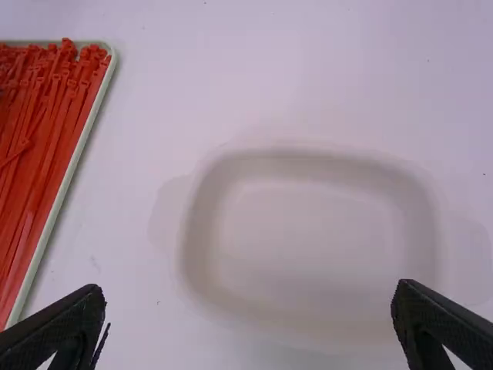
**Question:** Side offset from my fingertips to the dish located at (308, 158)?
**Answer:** For the dish located at (308, 158): 5 centimetres to the right.

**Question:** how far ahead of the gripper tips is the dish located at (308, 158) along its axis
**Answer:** Approximately 17 centimetres.

